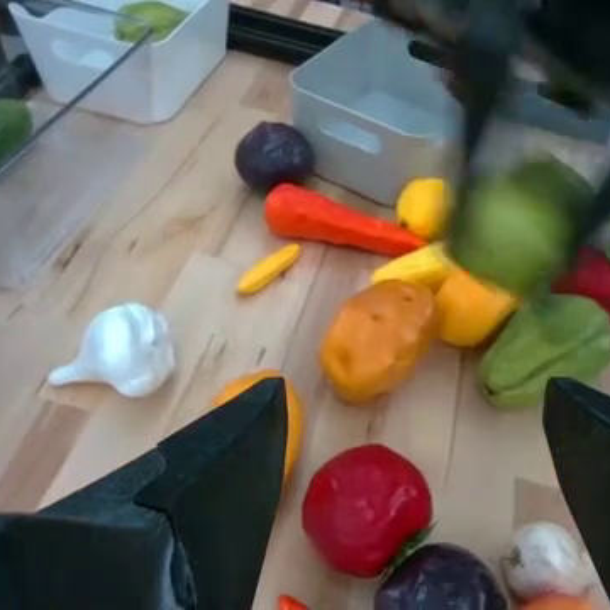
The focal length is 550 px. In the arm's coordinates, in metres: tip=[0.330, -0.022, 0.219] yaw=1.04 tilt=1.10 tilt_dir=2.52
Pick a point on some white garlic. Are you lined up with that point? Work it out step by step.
White garlic: pixel (126, 358)
Going straight down, the gripper lands: below the picture
Gap right in the picture ≈ -0.116 m
Gap up in the picture ≈ 0.129 m
Picture right, in the arm's axes = (cos(yaw), sin(yaw)) = (cos(1.04), sin(1.04)) = (0.506, 0.862)
Picture up, in the arm's axes = (-sin(yaw), cos(yaw)) = (-0.862, 0.506)
Move = gap right · picture right + gap up · picture up = -0.116 · (0.506, 0.862) + 0.129 · (-0.862, 0.506) = (-0.170, -0.035) m
New position = tip + move = (0.330, -0.022) + (-0.170, -0.035) = (0.160, -0.057) m
Length of the move = √((-0.170)² + (-0.035)²) = 0.174 m
Lined up (within 0.02 m)? 0.174 ≥ 0.02, so no
